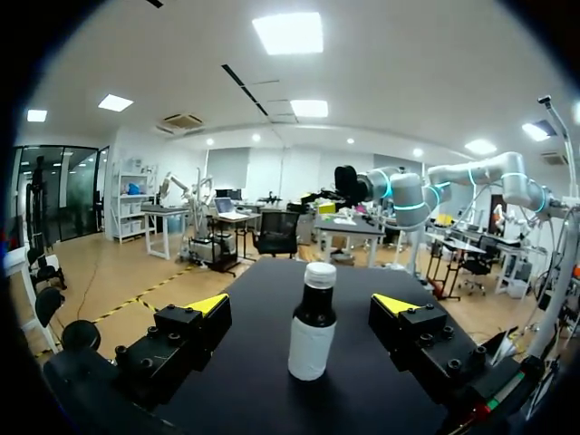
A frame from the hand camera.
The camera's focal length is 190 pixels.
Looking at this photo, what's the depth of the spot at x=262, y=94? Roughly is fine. 2.09 m
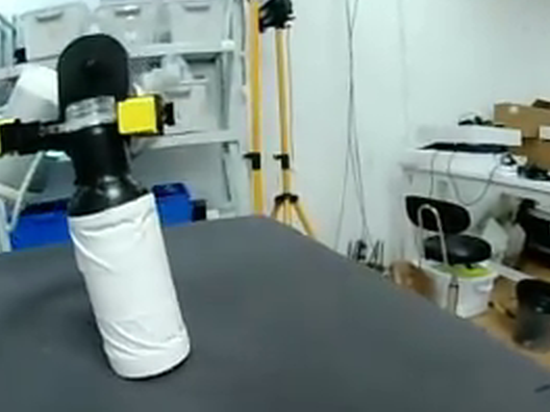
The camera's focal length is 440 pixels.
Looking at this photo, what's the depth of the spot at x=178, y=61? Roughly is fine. 1.72 m
